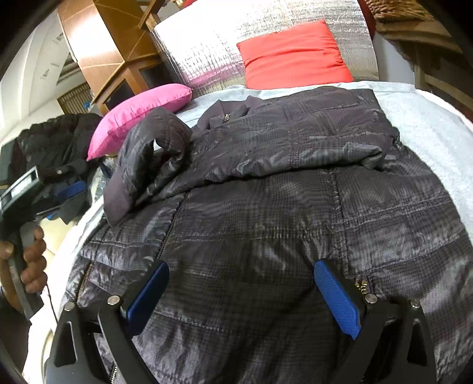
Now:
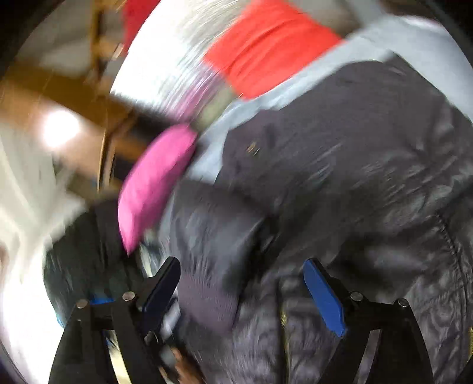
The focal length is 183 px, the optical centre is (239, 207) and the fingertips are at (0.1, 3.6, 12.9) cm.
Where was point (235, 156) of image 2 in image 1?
[211, 118]
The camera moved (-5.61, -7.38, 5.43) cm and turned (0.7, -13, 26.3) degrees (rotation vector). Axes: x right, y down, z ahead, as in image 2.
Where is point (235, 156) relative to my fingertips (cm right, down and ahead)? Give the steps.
Same point in image 1: (211, 118)
Lens distortion: too large to triangulate
Depth by eye ≈ 34.9 cm
Right of the camera ≈ -0.7 cm
Down from the camera ≈ -10.0 cm
Offset = (right, down, depth) - fingertips = (-0.7, -10.0, 34.9) - (0.1, 3.6, 12.9) = (-0.8, -13.6, 22.0) cm
Is that point where the fingertips would close? no
